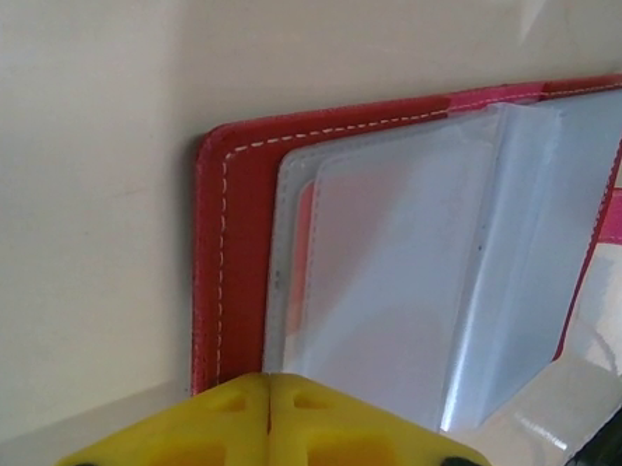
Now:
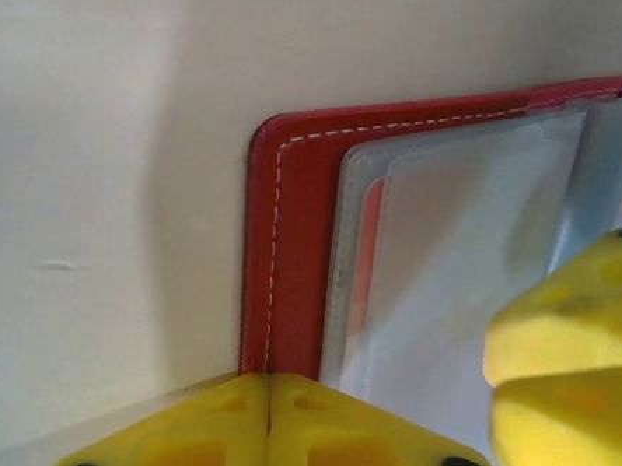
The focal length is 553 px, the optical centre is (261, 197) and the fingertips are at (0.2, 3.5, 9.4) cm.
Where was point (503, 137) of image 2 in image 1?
[425, 139]
